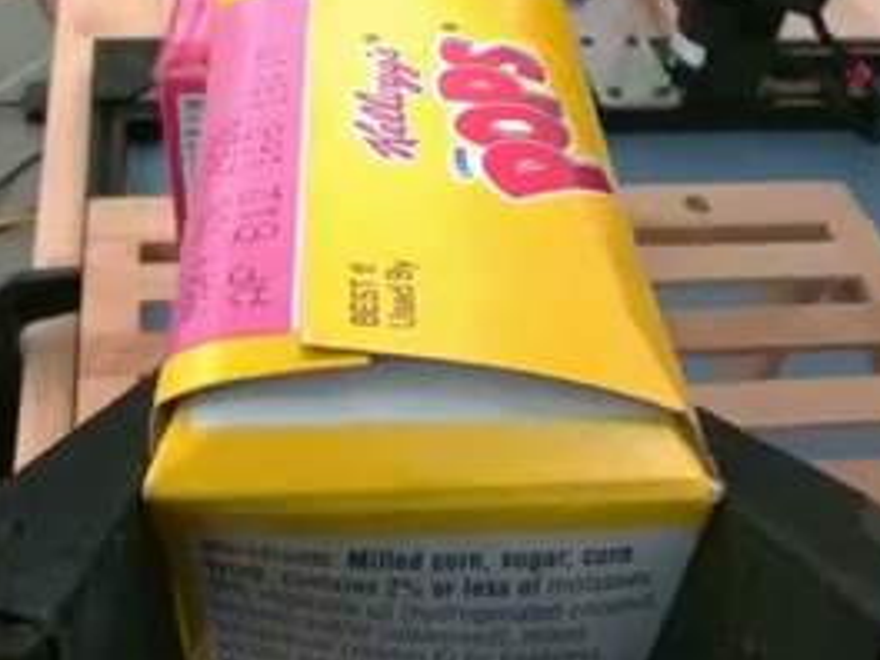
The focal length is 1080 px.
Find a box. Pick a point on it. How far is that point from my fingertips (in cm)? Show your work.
Where the fingertips would meet: at (396, 406), depth ≈ 11.0 cm
Box: at (431, 478), depth ≈ 7.1 cm
Ahead = object depth - fingertip depth = 7.1 - 11.0 = -3.9 cm
Right of the fingertips ≈ -0.1 cm
Down from the fingertips ≈ -0.2 cm
Total distance = √(ahead² + right² + down²) = √((-3.9)² + (-0.1)² + (-0.2)²) = 3.9 cm
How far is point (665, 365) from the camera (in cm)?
7.7
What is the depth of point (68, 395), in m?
0.479
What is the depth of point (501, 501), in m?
0.071
